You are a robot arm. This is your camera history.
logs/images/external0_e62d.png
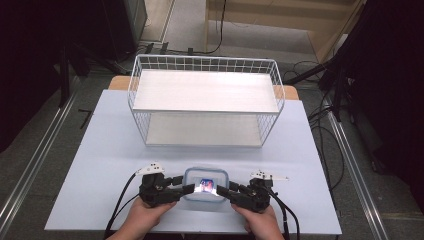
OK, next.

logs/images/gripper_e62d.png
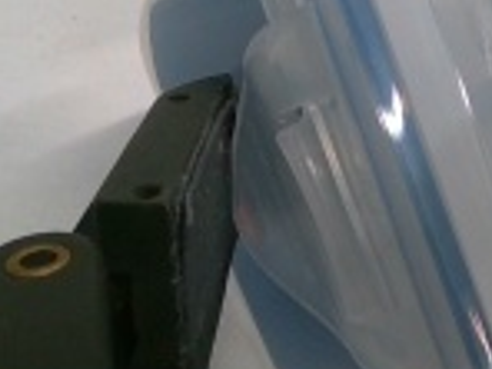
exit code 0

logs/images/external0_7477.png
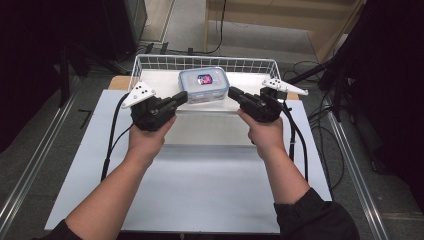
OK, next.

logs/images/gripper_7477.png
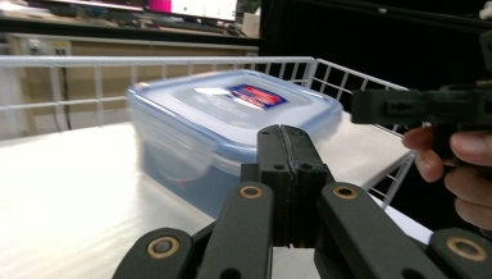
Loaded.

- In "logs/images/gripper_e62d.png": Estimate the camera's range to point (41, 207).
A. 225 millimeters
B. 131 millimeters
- B.
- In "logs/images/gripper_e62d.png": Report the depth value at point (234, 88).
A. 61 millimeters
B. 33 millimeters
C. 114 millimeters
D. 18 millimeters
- C.
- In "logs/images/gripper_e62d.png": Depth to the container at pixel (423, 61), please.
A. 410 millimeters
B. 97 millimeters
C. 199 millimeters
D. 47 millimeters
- B.
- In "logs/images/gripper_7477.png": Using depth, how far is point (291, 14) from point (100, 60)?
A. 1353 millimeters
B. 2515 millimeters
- A.
